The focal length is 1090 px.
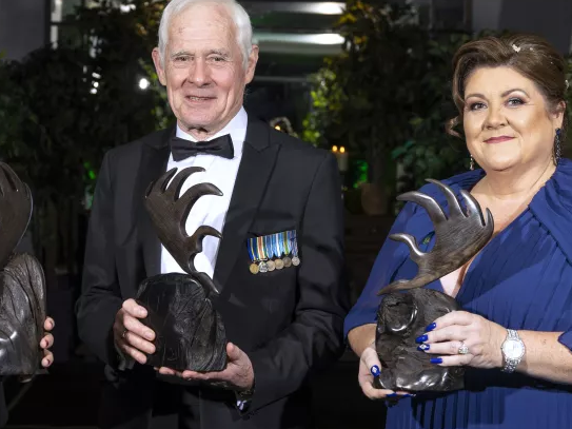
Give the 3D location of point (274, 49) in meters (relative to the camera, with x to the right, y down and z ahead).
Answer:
(-0.12, -1.66, 11.03)

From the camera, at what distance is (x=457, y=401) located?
1844 mm

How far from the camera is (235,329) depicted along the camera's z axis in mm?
1947

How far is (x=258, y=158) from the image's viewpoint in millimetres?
2013

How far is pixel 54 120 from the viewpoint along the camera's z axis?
7.68 meters

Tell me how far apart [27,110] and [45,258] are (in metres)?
1.49

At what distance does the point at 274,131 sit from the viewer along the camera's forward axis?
208 centimetres

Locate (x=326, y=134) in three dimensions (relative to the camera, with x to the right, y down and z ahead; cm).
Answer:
(31, -63, 867)

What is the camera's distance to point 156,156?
6.79 ft

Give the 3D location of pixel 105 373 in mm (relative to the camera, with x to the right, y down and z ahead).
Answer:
(-331, 293, 1986)

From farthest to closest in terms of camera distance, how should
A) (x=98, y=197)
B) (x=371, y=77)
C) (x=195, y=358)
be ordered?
(x=371, y=77) > (x=98, y=197) > (x=195, y=358)

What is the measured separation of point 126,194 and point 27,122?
199 inches

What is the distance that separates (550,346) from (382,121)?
262 inches

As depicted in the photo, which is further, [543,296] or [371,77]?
[371,77]

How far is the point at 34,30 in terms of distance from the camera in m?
10.7

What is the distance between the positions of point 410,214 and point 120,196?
0.54 m

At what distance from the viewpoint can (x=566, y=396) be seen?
1801 millimetres

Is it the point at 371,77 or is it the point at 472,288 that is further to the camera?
the point at 371,77

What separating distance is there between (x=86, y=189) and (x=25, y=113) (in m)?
1.68

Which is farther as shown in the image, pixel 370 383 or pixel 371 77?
pixel 371 77

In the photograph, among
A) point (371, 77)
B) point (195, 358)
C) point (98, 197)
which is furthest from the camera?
point (371, 77)

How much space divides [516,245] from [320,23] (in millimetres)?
9360

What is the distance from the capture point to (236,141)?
6.67 ft
